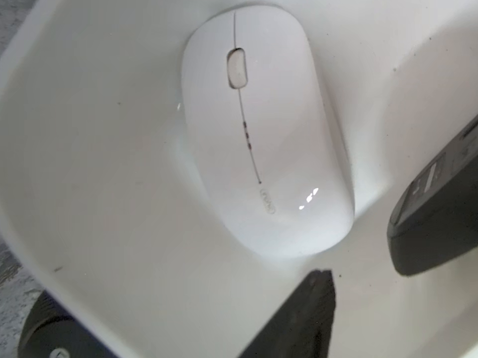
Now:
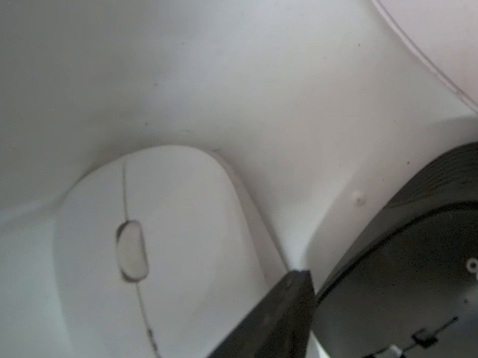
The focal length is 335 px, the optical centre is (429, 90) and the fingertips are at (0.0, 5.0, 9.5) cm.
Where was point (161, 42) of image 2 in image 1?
out of view
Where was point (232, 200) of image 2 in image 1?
[306, 48]
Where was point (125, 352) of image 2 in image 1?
[227, 136]
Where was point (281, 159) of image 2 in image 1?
[342, 31]
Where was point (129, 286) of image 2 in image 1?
[233, 91]
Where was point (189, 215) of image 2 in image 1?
[277, 53]
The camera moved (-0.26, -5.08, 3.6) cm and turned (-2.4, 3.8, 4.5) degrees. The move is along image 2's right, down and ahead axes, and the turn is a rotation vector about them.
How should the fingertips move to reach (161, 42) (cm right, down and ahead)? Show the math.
In image 1: out of view, so can't triangulate
Depth ≈ 10.2 cm
Right of the camera = (x − centre x) × depth / focal length = (161 − 429) × 10.2 / 335 = -8.2 cm
Down from the camera = (y − centre y) × depth / focal length = (42 − 90) × 10.2 / 335 = -1.5 cm
From the fingertips = (right, down, depth) − fingertips = (-8.2, -1.5, 10.2) − (0.0, 5.0, 9.5) = (-8.2, -6.5, 0.7) cm
If I closed now, would that point be between the fingertips? no
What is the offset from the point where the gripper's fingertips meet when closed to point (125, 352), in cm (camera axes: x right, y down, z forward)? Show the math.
In image 1: (227, 136)
Lens distortion: small
With the camera's turn undone = (227, 136) rotated by (2.4, -3.8, -4.5) degrees = (201, 141)
Disparity in y = 141 − 352 = -211 px
Pixels from centre = 141 − 90 = 51 px
Depth = (focal length × move down − pixels from centre × move ahead) / disparity = (335 × (-5.08) − 51 × 3.6) / (-211) = (-1701.8 − 183.6) / (-211) = -1885.4 / (-211) = 8.9 cm
Right of the camera ≈ -8.1 cm
Down from the camera ≈ 6.6 cm
From the fingertips = (right, down, depth) − fingertips = (-8.1, 6.6, 8.9) − (0.0, 5.0, 9.5) = (-8.1, 1.6, -0.6) cm
If I closed now, would that point be between the fingertips? no
